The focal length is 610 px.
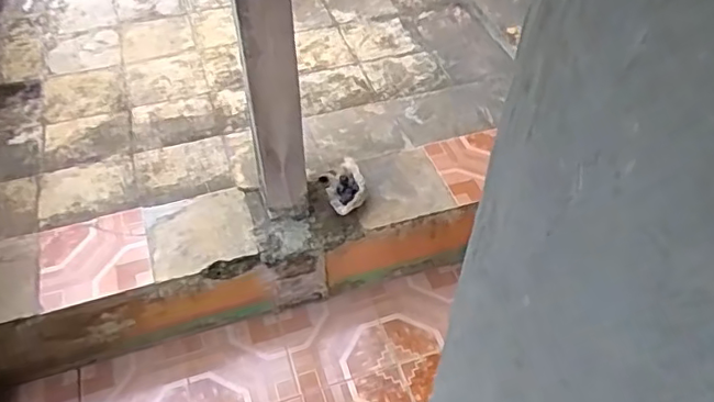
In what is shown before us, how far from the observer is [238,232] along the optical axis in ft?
6.05

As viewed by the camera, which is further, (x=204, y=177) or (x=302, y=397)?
(x=204, y=177)

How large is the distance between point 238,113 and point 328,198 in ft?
2.14

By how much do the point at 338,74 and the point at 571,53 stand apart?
238.2 cm

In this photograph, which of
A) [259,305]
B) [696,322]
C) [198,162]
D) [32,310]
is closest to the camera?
[696,322]

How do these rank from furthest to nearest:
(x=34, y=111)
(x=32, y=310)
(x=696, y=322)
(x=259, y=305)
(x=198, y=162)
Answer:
(x=34, y=111), (x=198, y=162), (x=259, y=305), (x=32, y=310), (x=696, y=322)

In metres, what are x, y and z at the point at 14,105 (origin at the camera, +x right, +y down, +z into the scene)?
(-1.322, -0.367, 2.375)

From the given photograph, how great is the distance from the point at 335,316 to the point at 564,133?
5.914ft

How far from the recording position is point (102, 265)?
5.762 ft

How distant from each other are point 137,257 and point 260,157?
0.48 meters

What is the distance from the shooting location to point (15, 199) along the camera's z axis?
6.609 feet

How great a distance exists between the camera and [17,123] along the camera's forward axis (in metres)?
2.32

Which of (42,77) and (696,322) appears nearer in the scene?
(696,322)

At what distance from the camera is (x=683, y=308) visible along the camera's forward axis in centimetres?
18.8

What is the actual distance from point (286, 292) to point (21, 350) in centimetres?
76.2

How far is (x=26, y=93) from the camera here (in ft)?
8.04

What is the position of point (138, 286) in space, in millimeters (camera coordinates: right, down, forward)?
(-609, 238, 1717)

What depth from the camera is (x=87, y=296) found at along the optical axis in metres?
1.70

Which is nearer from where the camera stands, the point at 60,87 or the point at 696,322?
the point at 696,322

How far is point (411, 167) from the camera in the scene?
2.04m

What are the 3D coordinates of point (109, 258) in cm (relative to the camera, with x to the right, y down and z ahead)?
(-71.5, 16.7, 177.5)

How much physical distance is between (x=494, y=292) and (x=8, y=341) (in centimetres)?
172.1

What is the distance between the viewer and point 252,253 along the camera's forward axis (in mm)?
1792
